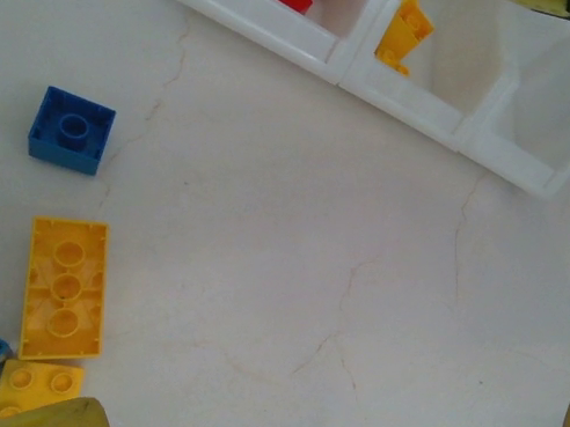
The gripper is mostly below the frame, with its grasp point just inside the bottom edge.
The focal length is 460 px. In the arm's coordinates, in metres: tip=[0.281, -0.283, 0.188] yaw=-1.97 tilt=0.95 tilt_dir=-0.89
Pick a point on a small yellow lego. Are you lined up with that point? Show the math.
Small yellow lego: pixel (410, 26)
Spot straight below the gripper: (148, 420)
Offset right in the picture ≈ 0.151 m
Offset up in the picture ≈ 0.291 m
Picture right, in the arm's axes = (cos(yaw), sin(yaw)) = (cos(-1.97), sin(-1.97)) = (-0.389, -0.921)
Picture up, in the arm's axes = (-sin(yaw), cos(yaw)) = (0.921, -0.389)
Move = offset right * picture right + offset up * picture up = 0.151 * (-0.389, -0.921) + 0.291 * (0.921, -0.389) = (0.209, -0.252) m
Goal = tip + move = (0.281, -0.283) + (0.209, -0.252) = (0.490, -0.535) m
Length of the move = sqrt(0.209^2 + (-0.252)^2) = 0.327 m
Lined up (within 0.02 m)? 0.327 >= 0.02, so no
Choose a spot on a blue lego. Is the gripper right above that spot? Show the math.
Blue lego: pixel (67, 137)
Spot straight below the gripper: (148, 420)
Offset right in the picture ≈ -0.060 m
Offset up in the picture ≈ 0.131 m
Picture right, in the arm's axes = (cos(yaw), sin(yaw)) = (cos(-1.97), sin(-1.97)) = (-0.389, -0.921)
Picture up, in the arm's axes = (-sin(yaw), cos(yaw)) = (0.921, -0.389)
Move = offset right * picture right + offset up * picture up = -0.060 * (-0.389, -0.921) + 0.131 * (0.921, -0.389) = (0.144, 0.004) m
Goal = tip + move = (0.281, -0.283) + (0.144, 0.004) = (0.425, -0.279) m
Length of the move = sqrt(0.144^2 + 0.004^2) = 0.144 m
Lined up (within 0.02 m)? 0.144 >= 0.02, so no
